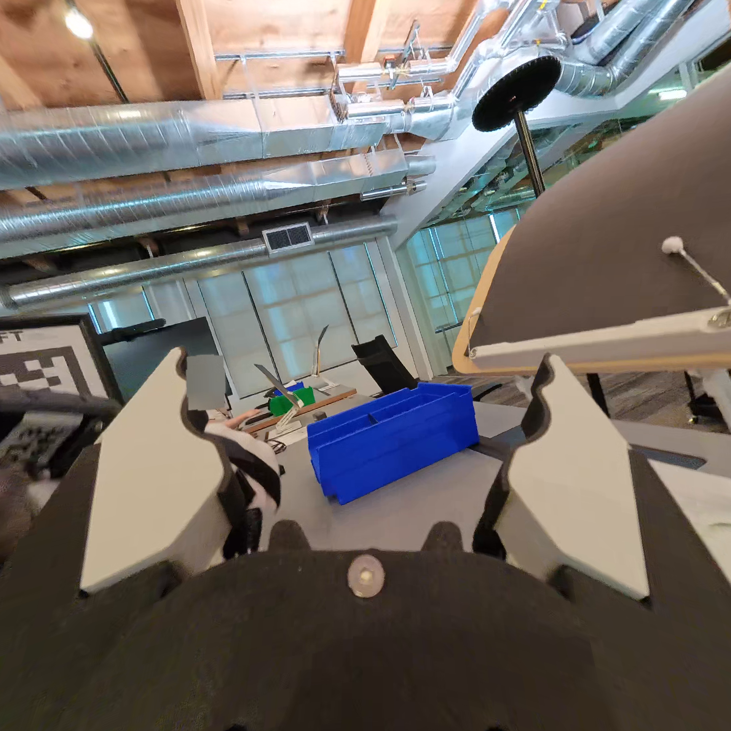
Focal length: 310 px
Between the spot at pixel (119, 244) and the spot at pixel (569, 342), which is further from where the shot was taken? The spot at pixel (119, 244).
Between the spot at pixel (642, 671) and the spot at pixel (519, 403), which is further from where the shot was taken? The spot at pixel (519, 403).
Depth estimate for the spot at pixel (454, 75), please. ~9.6 ft.
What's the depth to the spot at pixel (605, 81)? ~8.6 ft.
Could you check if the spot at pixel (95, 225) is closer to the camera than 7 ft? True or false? False.
